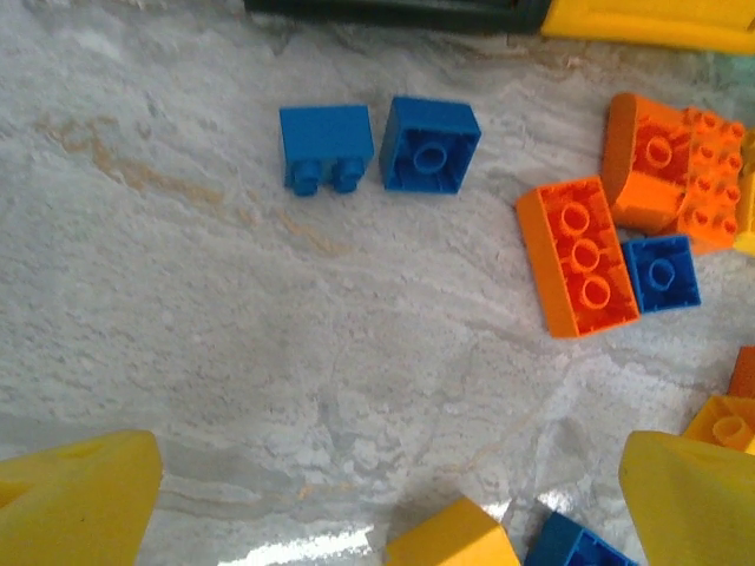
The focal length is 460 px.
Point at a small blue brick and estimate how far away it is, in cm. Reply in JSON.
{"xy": [660, 272], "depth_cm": 20.2}
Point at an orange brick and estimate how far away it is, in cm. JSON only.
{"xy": [578, 257], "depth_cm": 19.5}
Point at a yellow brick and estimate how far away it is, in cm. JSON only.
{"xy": [452, 540], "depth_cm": 16.3}
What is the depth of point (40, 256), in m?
0.17
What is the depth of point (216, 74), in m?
0.19
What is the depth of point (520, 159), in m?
0.21
